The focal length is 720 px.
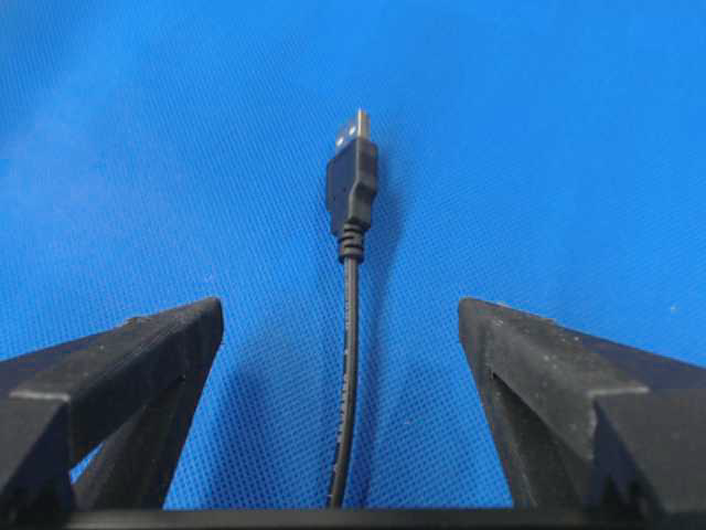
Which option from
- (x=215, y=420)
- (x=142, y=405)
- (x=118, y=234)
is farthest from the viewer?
(x=118, y=234)

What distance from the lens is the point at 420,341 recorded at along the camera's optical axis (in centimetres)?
18.1

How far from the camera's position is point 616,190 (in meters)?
0.21

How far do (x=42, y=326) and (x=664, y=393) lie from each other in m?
0.15

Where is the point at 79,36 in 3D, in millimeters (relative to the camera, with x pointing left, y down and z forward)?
(89, -79, 237)

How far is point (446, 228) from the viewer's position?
0.652 feet

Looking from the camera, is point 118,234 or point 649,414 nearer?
point 649,414

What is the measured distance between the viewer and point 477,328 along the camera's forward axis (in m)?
0.14

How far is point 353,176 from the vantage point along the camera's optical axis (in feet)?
0.61

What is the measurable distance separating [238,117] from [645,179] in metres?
0.12

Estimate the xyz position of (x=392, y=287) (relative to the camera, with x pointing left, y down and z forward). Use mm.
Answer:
(-12, 3, 189)

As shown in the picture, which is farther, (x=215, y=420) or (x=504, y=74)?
(x=504, y=74)

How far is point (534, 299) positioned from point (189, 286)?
91 mm

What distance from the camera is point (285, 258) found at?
7.60 inches

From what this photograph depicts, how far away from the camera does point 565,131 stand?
218 millimetres

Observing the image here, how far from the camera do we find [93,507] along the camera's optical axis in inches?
4.55

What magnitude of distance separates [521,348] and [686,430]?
36 millimetres
